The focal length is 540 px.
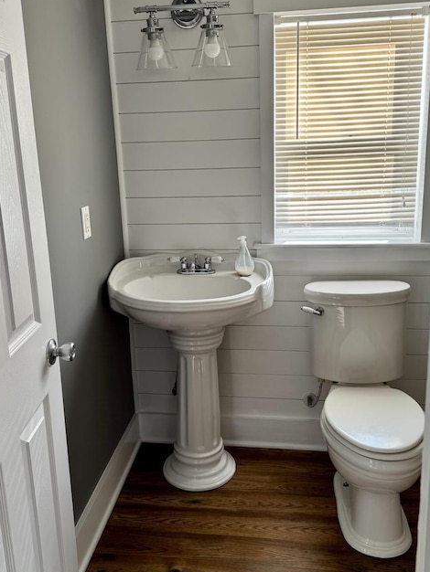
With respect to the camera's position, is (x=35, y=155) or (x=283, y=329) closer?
(x=35, y=155)

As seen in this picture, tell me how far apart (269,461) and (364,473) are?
0.72 meters

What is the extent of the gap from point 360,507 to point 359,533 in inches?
3.9

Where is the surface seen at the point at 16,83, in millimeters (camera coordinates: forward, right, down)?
(1125, -421, -431)

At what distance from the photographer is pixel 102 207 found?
2079 mm

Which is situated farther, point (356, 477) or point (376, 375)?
point (376, 375)

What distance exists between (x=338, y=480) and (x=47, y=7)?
2.01 m

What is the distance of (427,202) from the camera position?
2.16 meters

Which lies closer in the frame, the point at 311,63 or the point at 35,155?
the point at 35,155

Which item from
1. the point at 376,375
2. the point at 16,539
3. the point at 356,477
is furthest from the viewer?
the point at 376,375

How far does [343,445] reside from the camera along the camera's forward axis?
6.00 ft

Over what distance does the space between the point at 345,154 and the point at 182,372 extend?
112 cm

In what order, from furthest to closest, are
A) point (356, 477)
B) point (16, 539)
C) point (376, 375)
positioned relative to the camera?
point (376, 375) → point (356, 477) → point (16, 539)

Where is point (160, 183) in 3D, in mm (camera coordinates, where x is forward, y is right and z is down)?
(2279, -232, -440)

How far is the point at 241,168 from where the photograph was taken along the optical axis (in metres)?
2.22

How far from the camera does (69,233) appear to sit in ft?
5.76

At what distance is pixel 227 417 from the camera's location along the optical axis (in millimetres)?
2533

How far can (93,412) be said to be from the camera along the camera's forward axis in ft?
6.54

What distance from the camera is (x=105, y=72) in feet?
6.90

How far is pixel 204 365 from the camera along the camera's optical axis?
2193 millimetres

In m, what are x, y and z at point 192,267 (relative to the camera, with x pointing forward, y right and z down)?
(2.25, -0.09, -0.08)

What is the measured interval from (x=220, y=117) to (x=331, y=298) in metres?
0.86

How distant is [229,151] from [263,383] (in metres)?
1.05
